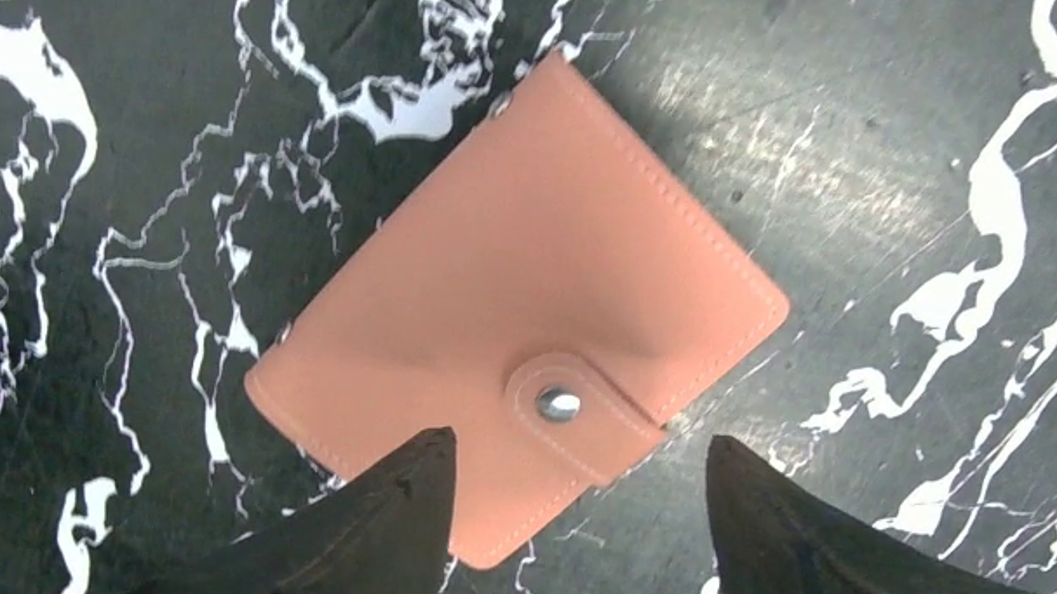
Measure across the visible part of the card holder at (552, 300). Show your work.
Actual size ≈ 7.8 cm
Edge pixels: (392, 214), (638, 460)
Size in pixels = √((638 - 392)² + (460 - 214)²) = 348 px
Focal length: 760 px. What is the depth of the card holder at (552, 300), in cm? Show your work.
Depth = focal length × actual size / size in pixels = 760 × 7.8 / 348 = 17.0 cm
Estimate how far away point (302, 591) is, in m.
0.074
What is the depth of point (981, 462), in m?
0.207
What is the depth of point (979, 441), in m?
0.205
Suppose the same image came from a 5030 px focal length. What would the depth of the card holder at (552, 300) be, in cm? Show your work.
Depth = focal length × actual size / size in pixels = 5030 × 7.8 / 348 = 112.7 cm
